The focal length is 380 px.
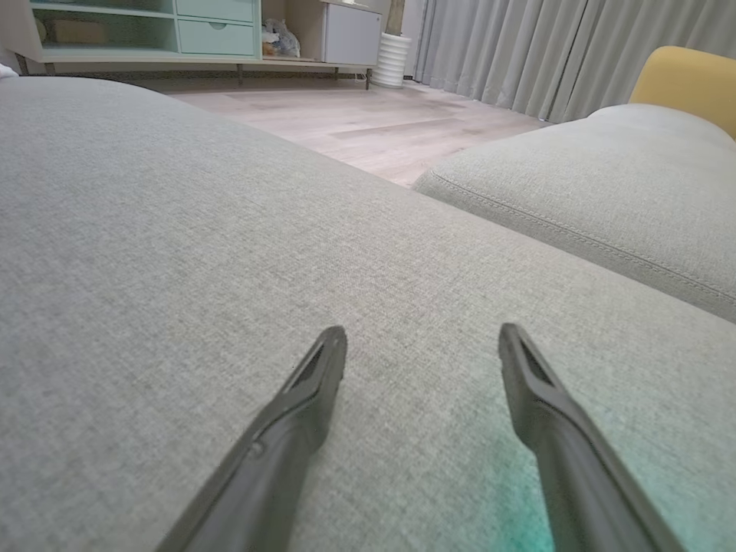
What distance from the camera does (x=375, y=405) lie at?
0.336ft

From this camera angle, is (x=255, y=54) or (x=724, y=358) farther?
(x=255, y=54)

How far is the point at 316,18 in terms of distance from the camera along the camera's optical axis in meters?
2.43

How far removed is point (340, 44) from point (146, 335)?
2849 millimetres

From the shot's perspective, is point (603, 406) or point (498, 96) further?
point (498, 96)

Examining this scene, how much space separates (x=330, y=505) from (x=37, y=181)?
0.688 feet

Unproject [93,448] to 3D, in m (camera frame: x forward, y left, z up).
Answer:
(0.087, 0.061, -0.038)

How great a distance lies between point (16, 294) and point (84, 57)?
2015 mm

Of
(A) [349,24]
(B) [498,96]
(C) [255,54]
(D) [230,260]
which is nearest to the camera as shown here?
(D) [230,260]

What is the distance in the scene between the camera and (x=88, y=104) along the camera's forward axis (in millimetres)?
322

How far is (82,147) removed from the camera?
0.24 m

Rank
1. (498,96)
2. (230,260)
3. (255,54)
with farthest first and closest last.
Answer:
(498,96), (255,54), (230,260)

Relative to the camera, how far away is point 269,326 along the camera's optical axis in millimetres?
125

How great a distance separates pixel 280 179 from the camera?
0.24 meters

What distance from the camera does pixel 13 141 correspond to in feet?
0.78

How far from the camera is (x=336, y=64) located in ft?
8.47

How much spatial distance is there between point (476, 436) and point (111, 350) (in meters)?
0.10

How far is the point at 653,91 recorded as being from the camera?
2014mm

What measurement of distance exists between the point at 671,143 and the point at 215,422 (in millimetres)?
990

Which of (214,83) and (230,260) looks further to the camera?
(214,83)

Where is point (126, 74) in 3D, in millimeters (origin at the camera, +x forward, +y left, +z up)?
(2096, 1202, 1007)

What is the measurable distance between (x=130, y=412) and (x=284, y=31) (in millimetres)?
2822

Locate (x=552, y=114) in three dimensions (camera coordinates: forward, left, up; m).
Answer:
(3.061, -1.526, 1.344)
